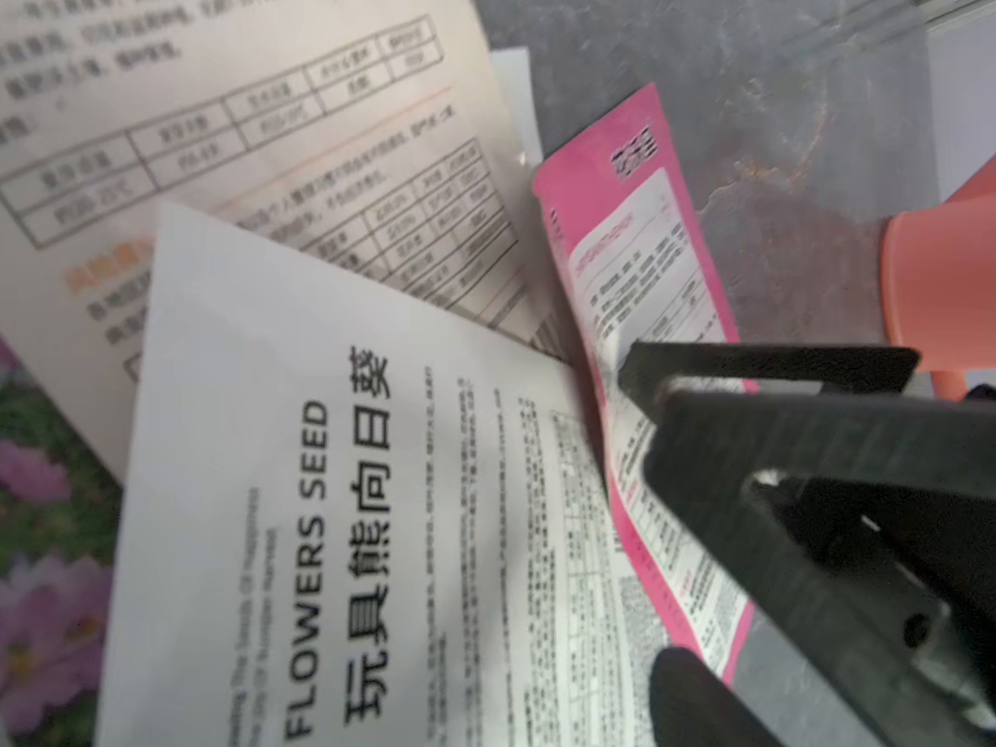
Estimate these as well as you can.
Q1. Estimate the gripper-frame move that brings the fingertips to the pink packet.
Options: 58 mm right, 41 mm up and 102 mm forward | 58 mm left, 41 mm down and 102 mm forward | 58 mm left, 41 mm up and 102 mm forward | 58 mm right, 41 mm down and 102 mm forward
A1. 58 mm right, 41 mm up and 102 mm forward

